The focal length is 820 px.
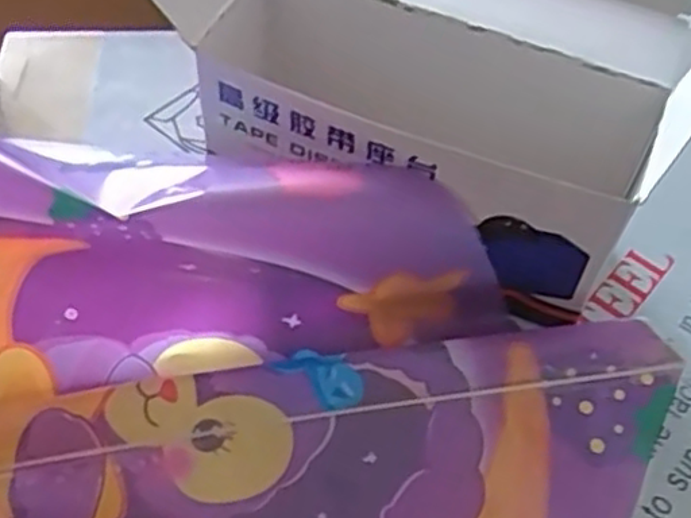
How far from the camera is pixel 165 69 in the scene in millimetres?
525

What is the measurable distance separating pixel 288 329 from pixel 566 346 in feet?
0.440

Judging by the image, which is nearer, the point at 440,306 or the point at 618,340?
the point at 618,340

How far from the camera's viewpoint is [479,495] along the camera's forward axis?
0.348m

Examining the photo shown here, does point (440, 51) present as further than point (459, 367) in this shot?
Yes

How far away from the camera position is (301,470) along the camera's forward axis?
35.7 centimetres

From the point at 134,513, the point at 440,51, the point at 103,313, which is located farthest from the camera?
the point at 440,51

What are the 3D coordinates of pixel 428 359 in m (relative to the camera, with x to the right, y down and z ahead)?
(0.038, 0.046, 0.371)

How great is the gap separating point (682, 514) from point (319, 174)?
0.224 m

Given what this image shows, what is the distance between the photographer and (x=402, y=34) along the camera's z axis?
440mm

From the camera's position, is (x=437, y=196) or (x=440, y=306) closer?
(x=437, y=196)

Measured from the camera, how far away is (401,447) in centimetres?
36.0

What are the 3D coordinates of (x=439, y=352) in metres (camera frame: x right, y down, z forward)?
(0.043, 0.043, 0.375)

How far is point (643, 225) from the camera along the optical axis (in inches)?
17.69

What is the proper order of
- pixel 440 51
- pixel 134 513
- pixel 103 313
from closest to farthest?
pixel 134 513 < pixel 103 313 < pixel 440 51

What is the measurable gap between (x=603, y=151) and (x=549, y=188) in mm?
117

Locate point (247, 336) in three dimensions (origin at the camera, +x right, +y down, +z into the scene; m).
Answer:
(-0.049, 0.039, 0.407)

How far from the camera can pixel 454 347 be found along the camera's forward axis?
0.376 m

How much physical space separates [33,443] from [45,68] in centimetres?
28.6

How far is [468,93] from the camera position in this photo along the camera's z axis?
0.456 meters

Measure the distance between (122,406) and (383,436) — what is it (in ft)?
0.389

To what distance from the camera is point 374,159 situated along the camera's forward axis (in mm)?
380

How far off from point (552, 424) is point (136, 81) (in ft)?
1.095
